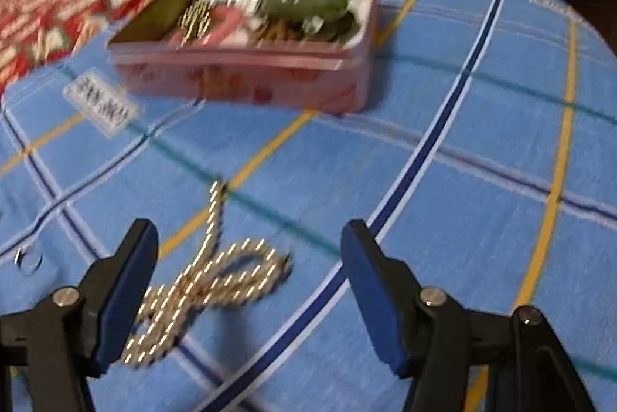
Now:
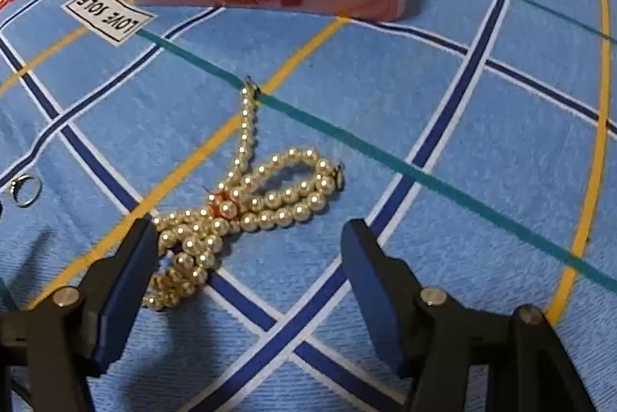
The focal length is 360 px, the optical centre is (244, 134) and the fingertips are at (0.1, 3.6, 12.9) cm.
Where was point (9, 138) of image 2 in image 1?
[14, 212]
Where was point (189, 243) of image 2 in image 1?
[159, 315]
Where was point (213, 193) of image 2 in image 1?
[182, 273]
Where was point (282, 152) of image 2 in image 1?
[239, 243]
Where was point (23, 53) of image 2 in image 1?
[28, 133]
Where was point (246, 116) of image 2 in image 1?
[214, 208]
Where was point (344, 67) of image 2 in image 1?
[302, 163]
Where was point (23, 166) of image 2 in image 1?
[26, 239]
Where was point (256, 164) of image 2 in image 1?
[219, 251]
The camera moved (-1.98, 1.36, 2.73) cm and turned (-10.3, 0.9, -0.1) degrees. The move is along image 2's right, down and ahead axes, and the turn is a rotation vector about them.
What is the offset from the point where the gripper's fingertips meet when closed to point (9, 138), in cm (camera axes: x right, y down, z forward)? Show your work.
Match in image 1: (14, 212)
Lens distortion: too large to triangulate
Estimated depth ~ 18.6 cm
Right of the camera ~ -14.4 cm
Down from the camera ~ 0.3 cm
From the fingertips = (right, down, depth) - fingertips = (-14.4, 0.3, 18.6) - (0.1, 3.6, 12.9) = (-14.5, -3.3, 5.7) cm
Between the fingers? no
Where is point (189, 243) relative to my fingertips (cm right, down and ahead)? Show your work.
Match in image 1: (159, 315)
Lens distortion: too large to triangulate
Estimated depth ~ 12.2 cm
Right of the camera ~ -1.9 cm
Down from the camera ~ 3.9 cm
From the fingertips = (right, down, depth) - fingertips = (-1.9, 3.9, 12.2) - (0.1, 3.6, 12.9) = (-2.0, 0.3, -0.7) cm
Between the fingers? maybe
